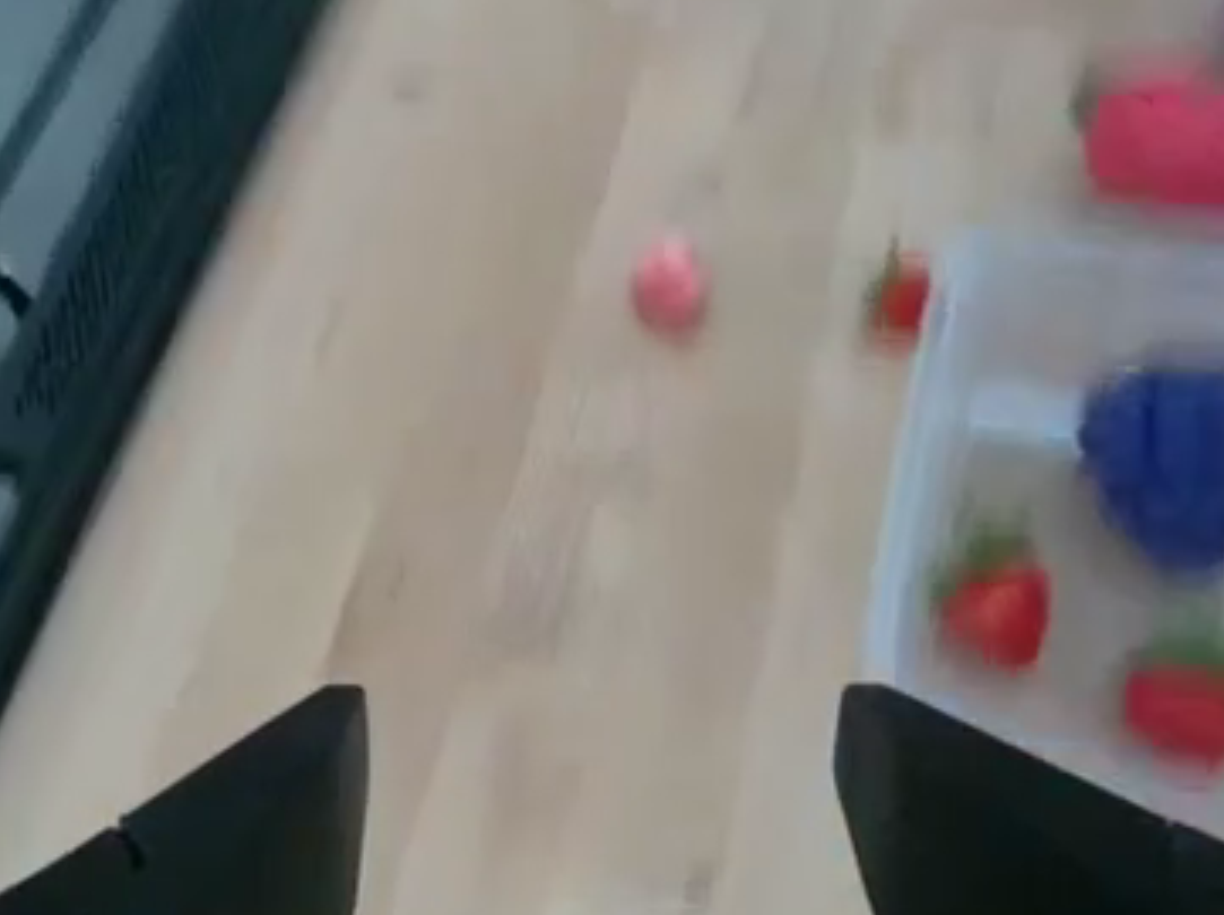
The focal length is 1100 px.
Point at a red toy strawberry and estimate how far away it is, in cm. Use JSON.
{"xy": [988, 581], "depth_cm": 31.3}
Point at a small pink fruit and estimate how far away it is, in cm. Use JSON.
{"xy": [662, 282], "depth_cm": 39.0}
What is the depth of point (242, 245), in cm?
46.4
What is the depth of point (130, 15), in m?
1.977
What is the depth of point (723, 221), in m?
0.422
